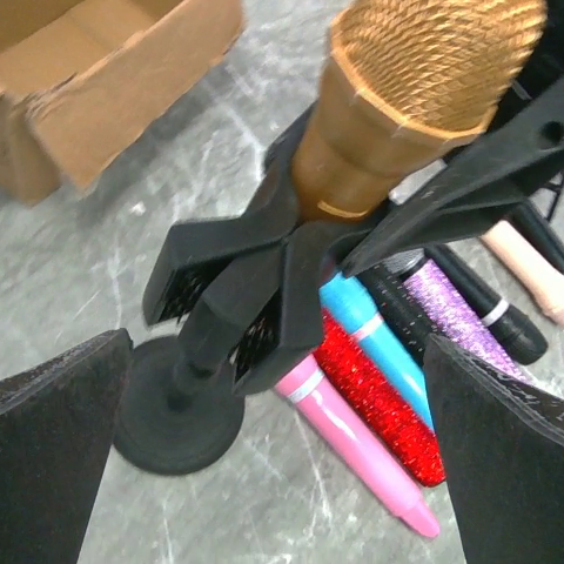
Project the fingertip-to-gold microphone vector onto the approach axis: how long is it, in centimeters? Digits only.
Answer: 4.9
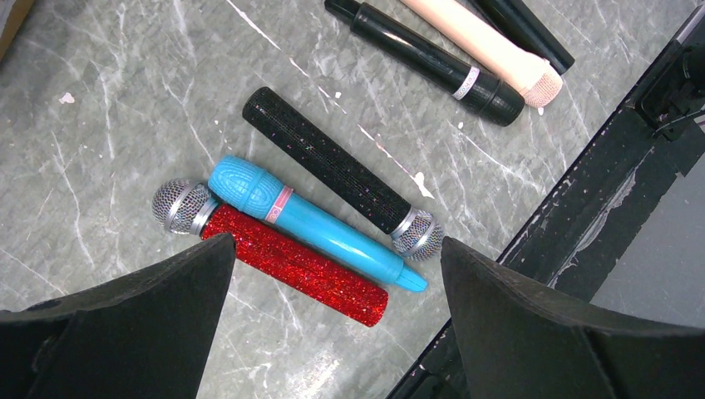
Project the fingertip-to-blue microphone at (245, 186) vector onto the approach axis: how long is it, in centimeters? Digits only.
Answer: 13.2
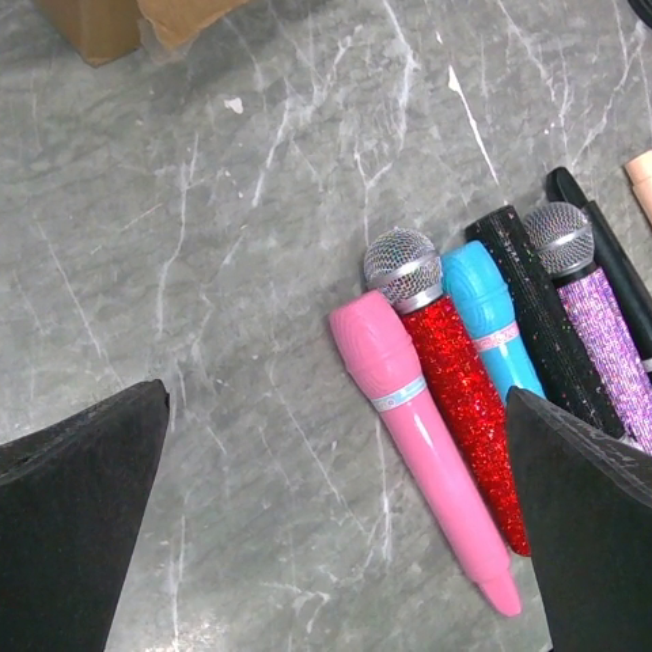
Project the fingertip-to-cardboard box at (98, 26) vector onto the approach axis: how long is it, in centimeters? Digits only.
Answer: 25.0
